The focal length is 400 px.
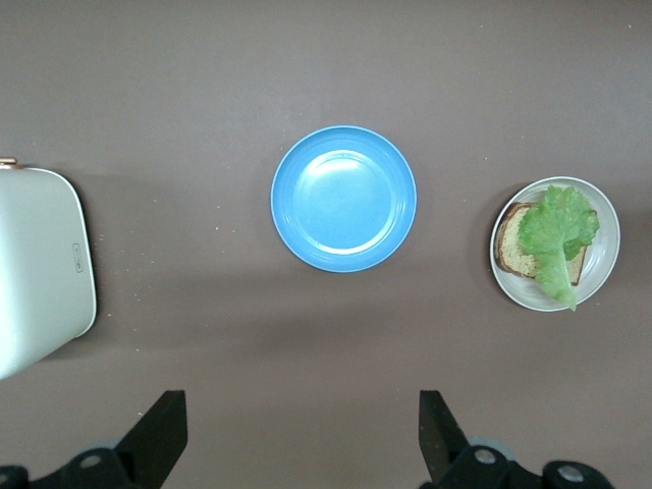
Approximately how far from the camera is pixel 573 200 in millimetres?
556

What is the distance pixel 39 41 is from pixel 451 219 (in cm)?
59.9

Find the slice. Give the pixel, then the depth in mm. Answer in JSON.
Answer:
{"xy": [511, 250], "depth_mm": 567}

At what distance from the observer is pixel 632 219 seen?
60.3 centimetres

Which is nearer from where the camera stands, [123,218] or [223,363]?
[123,218]

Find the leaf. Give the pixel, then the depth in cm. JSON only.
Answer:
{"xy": [559, 237], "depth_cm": 54.4}

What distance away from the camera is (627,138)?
0.582 meters

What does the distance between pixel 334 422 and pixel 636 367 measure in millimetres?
500

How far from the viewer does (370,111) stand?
547 millimetres

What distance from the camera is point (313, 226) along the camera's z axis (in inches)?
21.90

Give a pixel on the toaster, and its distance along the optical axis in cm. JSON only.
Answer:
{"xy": [41, 265], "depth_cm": 43.4}

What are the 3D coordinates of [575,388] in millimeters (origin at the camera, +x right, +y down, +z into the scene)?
(400, 227, 637)

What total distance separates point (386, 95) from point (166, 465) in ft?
1.704

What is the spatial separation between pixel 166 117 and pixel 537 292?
59.2 centimetres

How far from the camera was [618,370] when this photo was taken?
25.13 inches

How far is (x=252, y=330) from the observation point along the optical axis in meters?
0.581

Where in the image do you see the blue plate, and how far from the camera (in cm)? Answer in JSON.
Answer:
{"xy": [343, 199], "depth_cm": 55.4}

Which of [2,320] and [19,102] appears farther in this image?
[19,102]

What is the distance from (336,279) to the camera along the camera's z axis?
1.900 ft

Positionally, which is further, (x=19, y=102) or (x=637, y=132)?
(x=637, y=132)

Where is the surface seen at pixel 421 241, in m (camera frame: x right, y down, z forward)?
(0.135, -0.010, 0.581)
